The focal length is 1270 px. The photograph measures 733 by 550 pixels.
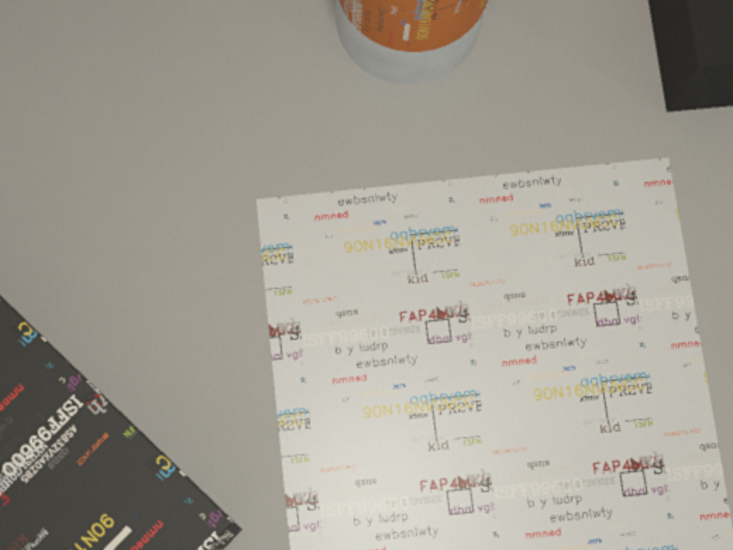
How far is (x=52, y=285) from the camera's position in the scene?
2.063ft

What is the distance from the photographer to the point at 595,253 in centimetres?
64.1

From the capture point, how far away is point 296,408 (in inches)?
24.29

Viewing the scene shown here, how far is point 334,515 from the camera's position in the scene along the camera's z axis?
1.984 feet

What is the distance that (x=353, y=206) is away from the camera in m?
0.643

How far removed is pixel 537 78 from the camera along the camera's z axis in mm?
664

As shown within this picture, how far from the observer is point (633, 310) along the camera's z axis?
63.4 cm

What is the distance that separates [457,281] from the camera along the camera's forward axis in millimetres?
635
